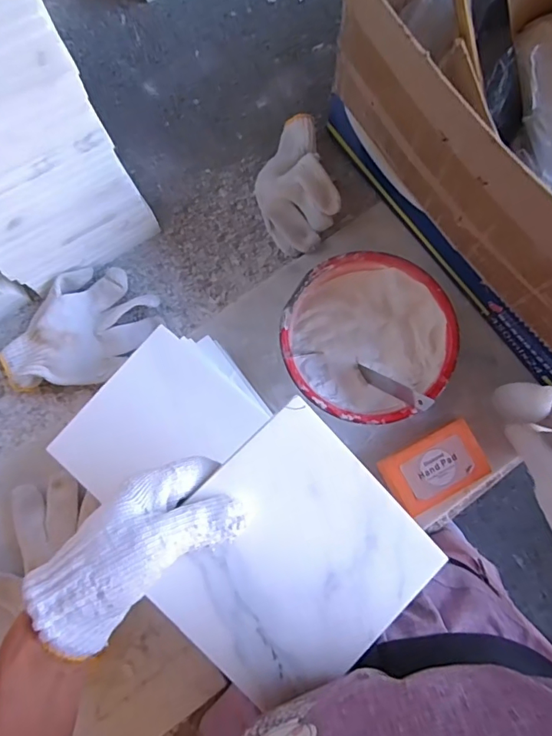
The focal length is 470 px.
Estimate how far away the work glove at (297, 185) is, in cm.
51.8
